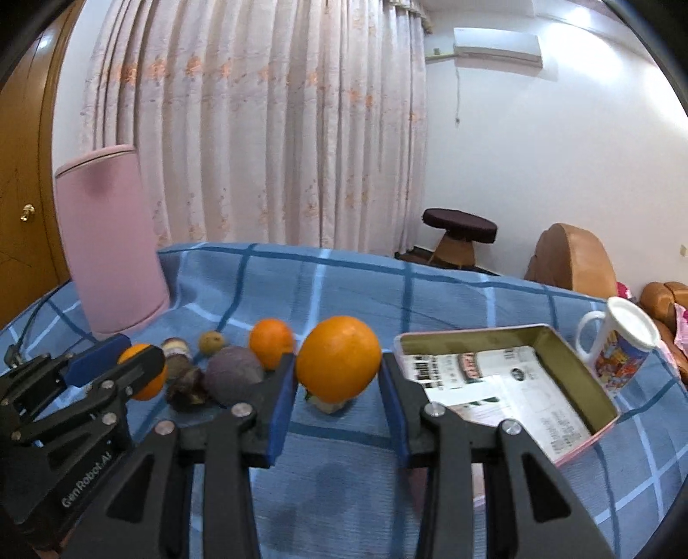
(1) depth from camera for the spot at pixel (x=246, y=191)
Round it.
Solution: 1.09 m, roughly.
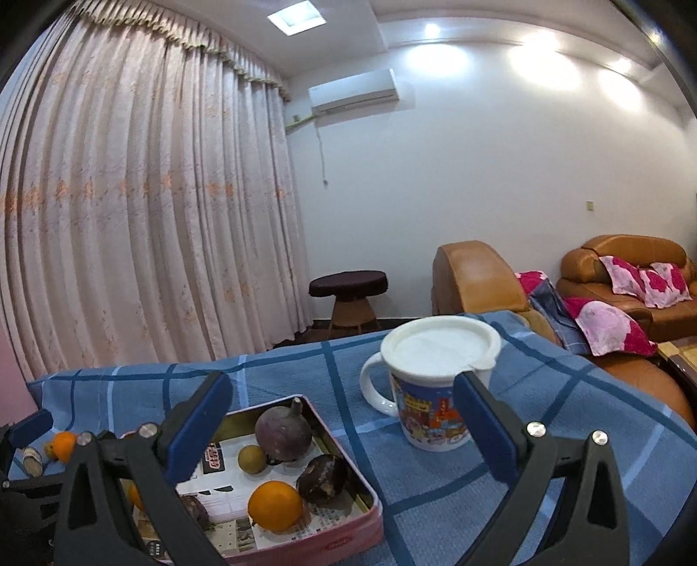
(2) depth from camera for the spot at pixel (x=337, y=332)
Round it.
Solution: 2.12 m, roughly.
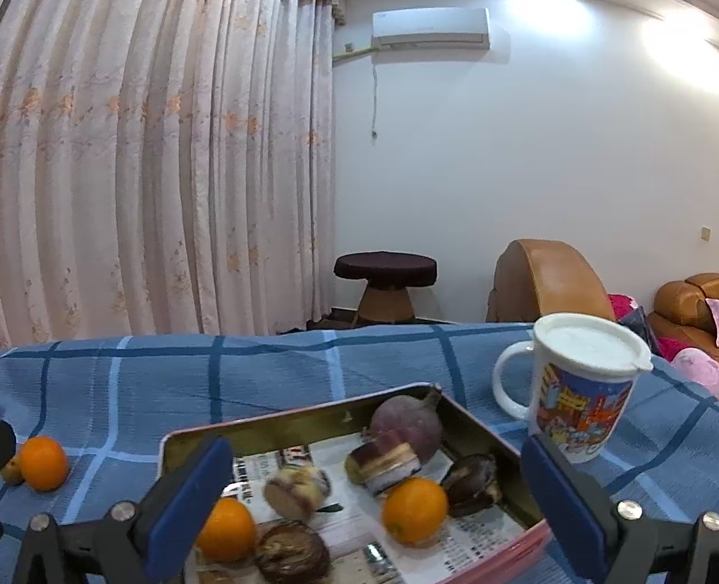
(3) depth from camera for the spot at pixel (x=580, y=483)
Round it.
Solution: 0.07 m, roughly.
